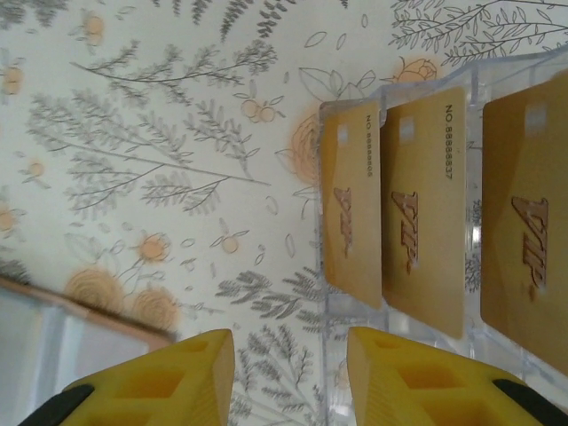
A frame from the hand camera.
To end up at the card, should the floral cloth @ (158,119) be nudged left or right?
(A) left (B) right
B
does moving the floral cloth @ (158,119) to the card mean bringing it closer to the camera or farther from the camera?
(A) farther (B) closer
B
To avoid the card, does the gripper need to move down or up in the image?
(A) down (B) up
A
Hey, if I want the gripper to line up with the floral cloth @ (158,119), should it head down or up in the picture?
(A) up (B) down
A
